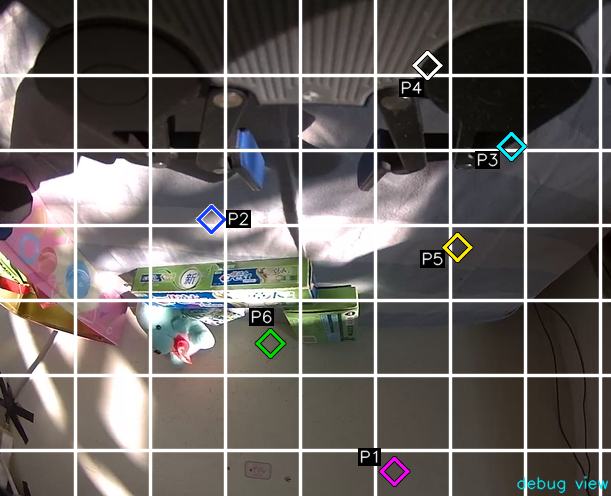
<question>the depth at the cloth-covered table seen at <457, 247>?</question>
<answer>24.1 cm, roughly.</answer>
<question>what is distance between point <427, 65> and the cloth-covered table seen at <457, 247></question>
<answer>~22.5 cm</answer>
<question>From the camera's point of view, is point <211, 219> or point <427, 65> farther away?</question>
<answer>That's point <211, 219>.</answer>
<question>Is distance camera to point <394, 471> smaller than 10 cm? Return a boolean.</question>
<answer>false</answer>
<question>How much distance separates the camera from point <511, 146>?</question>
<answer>Somewhere near 14.9 cm.</answer>
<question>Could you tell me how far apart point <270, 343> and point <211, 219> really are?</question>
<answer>Around 23.5 cm, point to point.</answer>
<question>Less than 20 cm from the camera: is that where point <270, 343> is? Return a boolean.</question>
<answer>false</answer>
